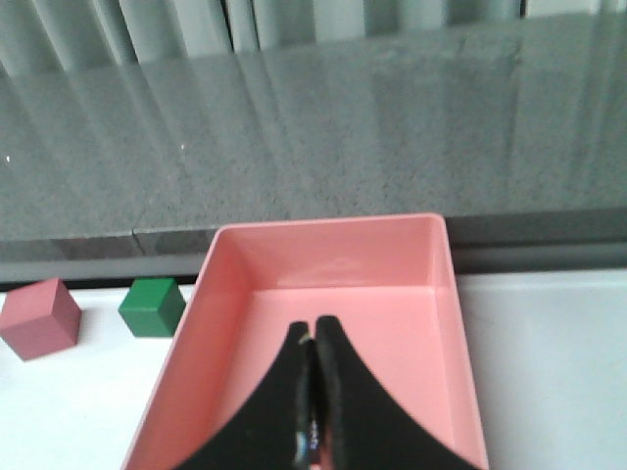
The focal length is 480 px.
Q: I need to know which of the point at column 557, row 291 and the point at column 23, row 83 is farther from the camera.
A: point at column 23, row 83
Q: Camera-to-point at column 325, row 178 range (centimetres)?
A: 57.5
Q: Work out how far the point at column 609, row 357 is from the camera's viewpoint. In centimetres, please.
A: 44.5
